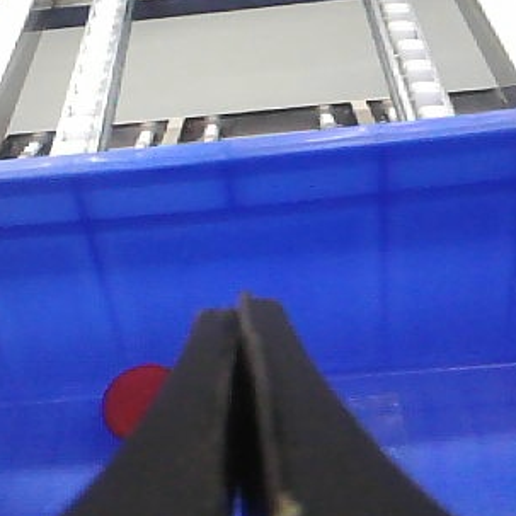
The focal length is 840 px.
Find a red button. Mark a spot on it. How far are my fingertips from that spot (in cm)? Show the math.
Where the fingertips would meet: pixel (244, 369), depth ≈ 11.7 cm
Red button: pixel (131, 392), depth ≈ 37.8 cm
Forward = object depth − fingertip depth = 37.8 − 11.7 = 26.1 cm
Right of the fingertips ≈ -4.4 cm
Down from the fingertips ≈ 8.2 cm
Distance = √(forward² + right² + down²) = √(26.1² + (-4.4)² + 8.2²) = 27.7 cm
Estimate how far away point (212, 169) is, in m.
0.38
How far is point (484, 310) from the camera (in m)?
0.43
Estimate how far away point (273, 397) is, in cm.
8.7
